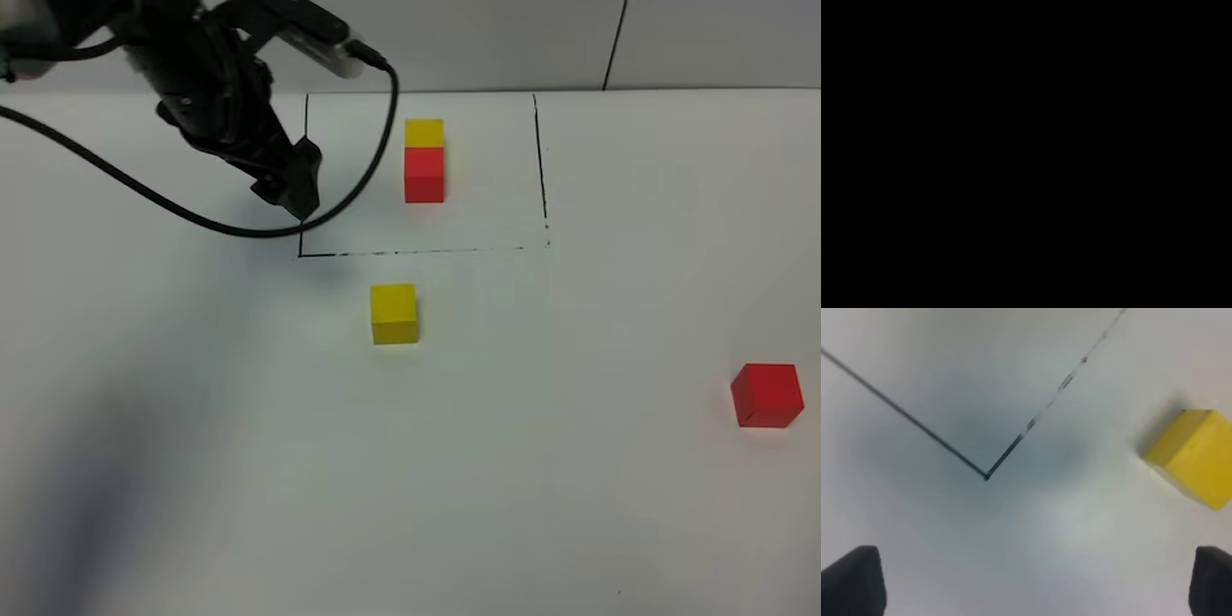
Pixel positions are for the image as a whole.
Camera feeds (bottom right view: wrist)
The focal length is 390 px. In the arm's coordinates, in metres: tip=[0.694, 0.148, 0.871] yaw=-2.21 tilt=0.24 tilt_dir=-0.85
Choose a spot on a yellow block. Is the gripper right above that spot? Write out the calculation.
Yellow block: at (1193, 456)
Where the gripper would land: (1023, 473)
Error right in the picture ~ 0.099 m
Error up in the picture ~ 0.016 m
Picture right, in the arm's axes = (cos(yaw), sin(yaw)) = (cos(-2.21), sin(-2.21)) = (-0.597, -0.803)
Picture up, in the arm's axes = (-sin(yaw), cos(yaw)) = (0.803, -0.597)
Move = error right * picture right + error up * picture up = 0.099 * (-0.597, -0.803) + 0.016 * (0.803, -0.597) = (-0.046, -0.089) m
New position = tip + move = (0.694, 0.148) + (-0.046, -0.089) = (0.648, 0.059) m
Length of the move = sqrt((-0.046)**2 + (-0.089)**2) = 0.100 m
Lined up (within 0.02 m)? 0.100 >= 0.02, so no
